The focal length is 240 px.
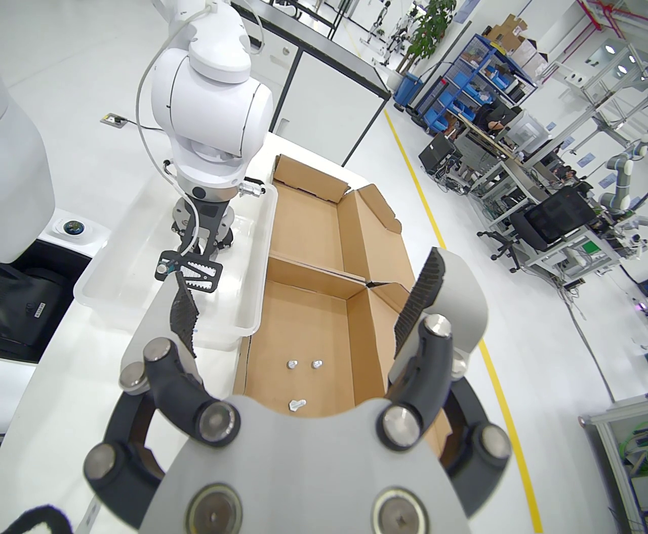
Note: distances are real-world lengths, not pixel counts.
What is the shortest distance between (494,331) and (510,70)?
554.0cm

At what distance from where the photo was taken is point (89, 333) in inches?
11.76

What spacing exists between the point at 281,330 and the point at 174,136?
315mm

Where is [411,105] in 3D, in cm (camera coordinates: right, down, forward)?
(215.9, -333.3, 514.7)

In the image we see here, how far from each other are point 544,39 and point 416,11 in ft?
8.37

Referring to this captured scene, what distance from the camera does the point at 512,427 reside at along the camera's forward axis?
1.52m

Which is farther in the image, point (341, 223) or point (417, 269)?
point (417, 269)

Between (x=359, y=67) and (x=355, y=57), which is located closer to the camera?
(x=359, y=67)

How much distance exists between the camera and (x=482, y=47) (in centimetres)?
432.6

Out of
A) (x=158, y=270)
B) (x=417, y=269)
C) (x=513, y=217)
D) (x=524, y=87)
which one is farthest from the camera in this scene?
(x=524, y=87)

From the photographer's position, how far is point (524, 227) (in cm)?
276.7

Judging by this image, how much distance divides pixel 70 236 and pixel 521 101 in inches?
292.41

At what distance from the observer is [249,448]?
0.05 metres

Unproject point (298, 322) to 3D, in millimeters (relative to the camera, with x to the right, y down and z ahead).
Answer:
(-27, 117, 441)

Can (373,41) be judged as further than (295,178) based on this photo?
Yes

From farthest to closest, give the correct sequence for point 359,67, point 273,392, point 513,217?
point 513,217 → point 359,67 → point 273,392

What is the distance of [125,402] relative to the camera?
0.237ft

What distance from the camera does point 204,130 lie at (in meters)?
0.23

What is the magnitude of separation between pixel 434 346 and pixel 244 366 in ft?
1.05

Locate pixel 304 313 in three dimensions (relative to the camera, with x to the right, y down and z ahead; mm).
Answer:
(-18, 104, 458)

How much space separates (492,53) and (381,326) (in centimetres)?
626.7

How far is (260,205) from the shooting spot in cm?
49.7

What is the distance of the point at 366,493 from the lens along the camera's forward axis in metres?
0.05
